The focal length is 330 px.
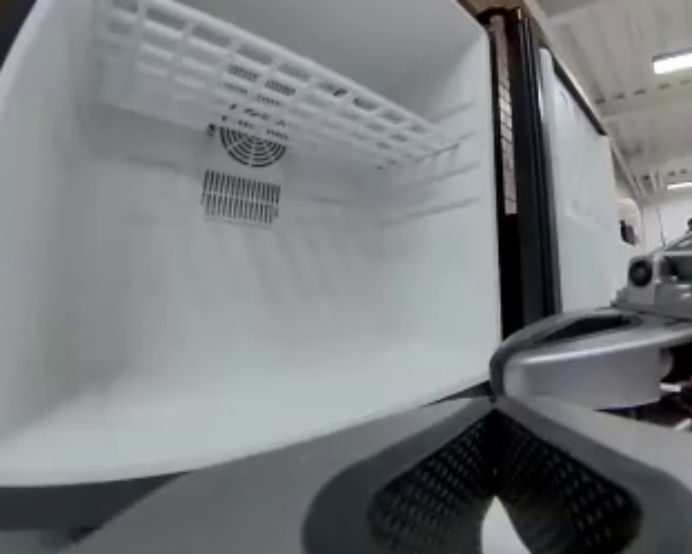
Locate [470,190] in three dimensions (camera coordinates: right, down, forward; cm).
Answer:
(13.3, -9.6, 34.5)

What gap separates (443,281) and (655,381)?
268mm

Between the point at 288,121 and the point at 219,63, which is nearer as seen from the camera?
the point at 219,63

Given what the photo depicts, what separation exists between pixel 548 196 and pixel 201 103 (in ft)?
1.182

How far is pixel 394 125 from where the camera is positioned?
13.64 inches

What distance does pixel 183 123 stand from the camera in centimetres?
33.2

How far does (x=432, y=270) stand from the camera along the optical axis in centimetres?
39.1

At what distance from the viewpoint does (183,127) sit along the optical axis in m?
0.333

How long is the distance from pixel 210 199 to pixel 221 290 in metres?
0.090

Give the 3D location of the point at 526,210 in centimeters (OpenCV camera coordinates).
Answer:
(17.8, -6.6, 30.0)

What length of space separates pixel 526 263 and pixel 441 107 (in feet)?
0.747

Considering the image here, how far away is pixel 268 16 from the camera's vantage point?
336 mm

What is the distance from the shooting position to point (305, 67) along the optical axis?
26.3 cm

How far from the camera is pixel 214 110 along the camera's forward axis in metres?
0.329

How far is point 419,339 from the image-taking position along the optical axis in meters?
0.407
